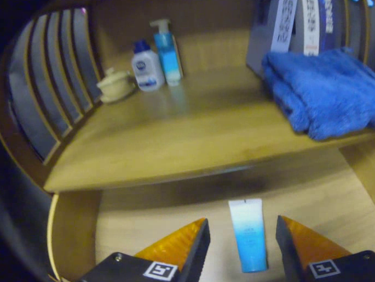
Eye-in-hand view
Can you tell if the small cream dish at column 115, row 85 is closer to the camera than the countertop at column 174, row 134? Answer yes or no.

No.

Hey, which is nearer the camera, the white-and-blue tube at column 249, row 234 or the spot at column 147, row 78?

The white-and-blue tube at column 249, row 234.

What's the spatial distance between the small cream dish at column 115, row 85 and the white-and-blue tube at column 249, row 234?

41.5 centimeters.

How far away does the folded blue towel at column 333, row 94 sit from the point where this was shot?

12.6 centimeters.

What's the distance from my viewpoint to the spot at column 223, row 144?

18.3 centimeters.

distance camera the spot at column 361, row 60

15.2 centimeters.

